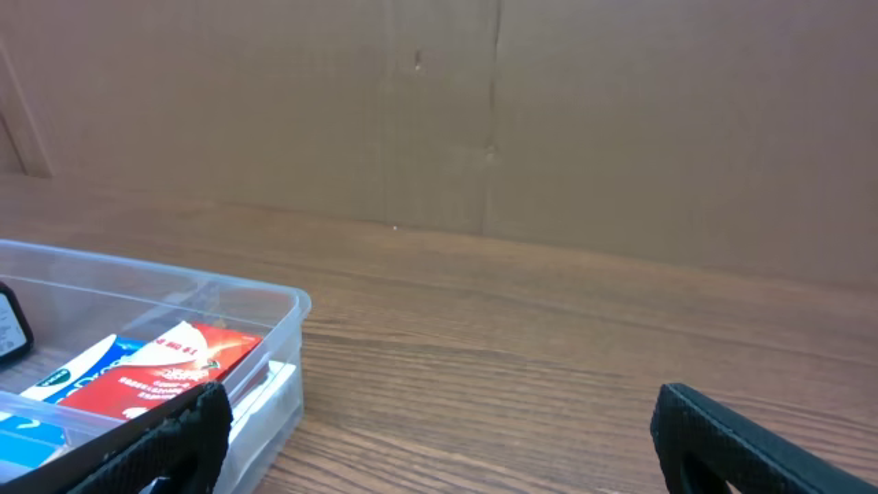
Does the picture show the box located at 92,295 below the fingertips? no
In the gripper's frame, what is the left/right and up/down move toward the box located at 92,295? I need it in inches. 11.4 in left, 4.8 in down
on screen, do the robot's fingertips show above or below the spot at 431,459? above
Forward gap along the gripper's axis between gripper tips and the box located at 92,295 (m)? 0.244 m
